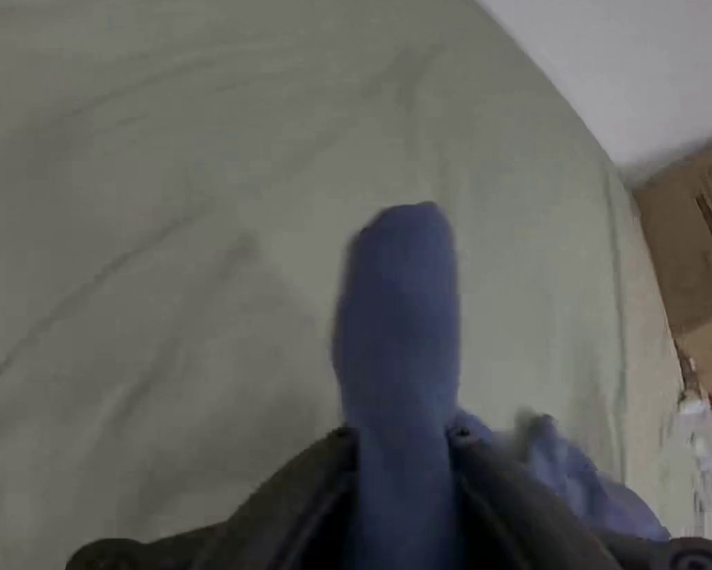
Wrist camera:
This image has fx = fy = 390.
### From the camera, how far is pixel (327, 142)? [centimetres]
28.4 cm

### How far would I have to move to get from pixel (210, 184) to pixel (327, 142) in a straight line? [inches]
4.1 in

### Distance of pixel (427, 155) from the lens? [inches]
14.0 in

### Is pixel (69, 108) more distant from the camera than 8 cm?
yes

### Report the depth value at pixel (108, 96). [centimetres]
19.1 cm

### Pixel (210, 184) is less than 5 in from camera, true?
no

